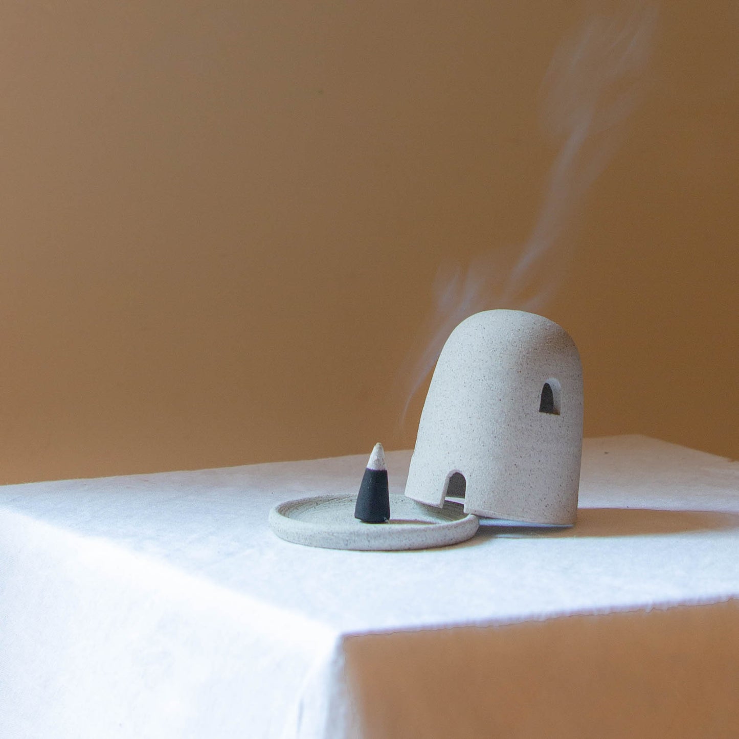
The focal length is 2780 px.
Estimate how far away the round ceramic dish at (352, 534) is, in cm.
99.8
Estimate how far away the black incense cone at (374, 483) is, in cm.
101.1
